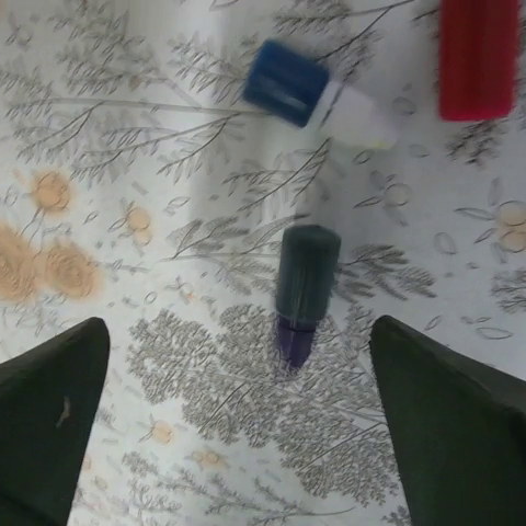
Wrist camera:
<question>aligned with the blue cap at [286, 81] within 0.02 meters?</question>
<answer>No.</answer>
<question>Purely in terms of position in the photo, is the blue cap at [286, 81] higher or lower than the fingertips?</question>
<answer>Higher.</answer>
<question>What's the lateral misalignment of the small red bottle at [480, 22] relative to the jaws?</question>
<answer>0.064 meters to the right.</answer>
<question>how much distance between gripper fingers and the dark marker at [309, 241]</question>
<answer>0.043 meters.</answer>
